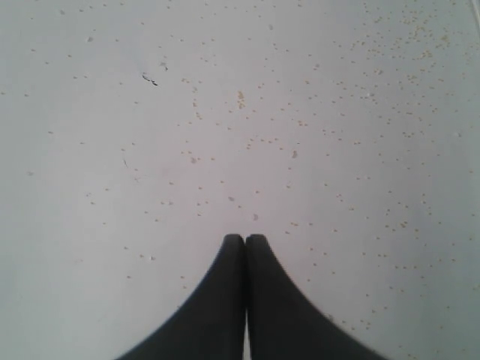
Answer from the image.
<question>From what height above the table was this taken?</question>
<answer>roughly 286 millimetres</answer>
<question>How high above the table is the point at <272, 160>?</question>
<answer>roughly 0 millimetres</answer>
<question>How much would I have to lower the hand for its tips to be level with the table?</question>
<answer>roughly 163 millimetres</answer>
